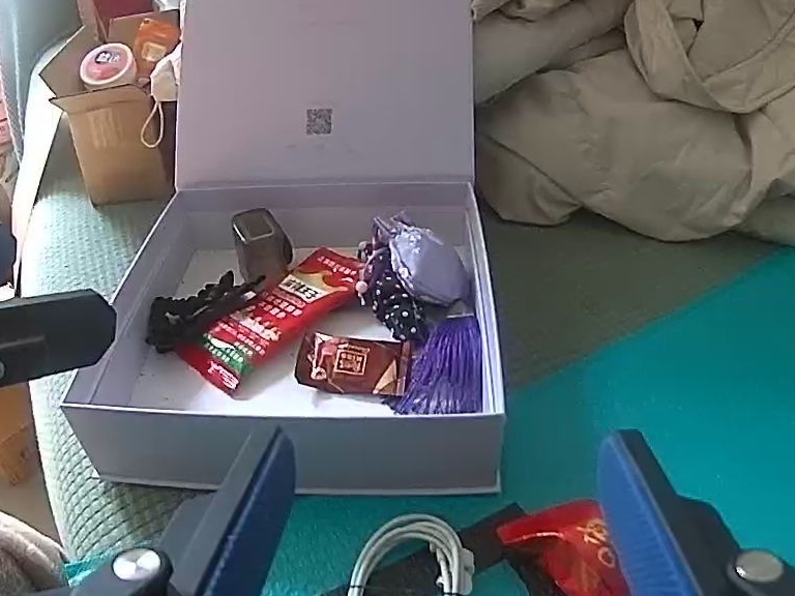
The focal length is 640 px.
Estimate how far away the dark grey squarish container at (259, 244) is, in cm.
45.1
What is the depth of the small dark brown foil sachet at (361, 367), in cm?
38.5
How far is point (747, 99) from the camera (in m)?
0.47
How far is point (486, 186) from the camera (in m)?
0.52
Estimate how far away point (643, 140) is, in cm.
47.4
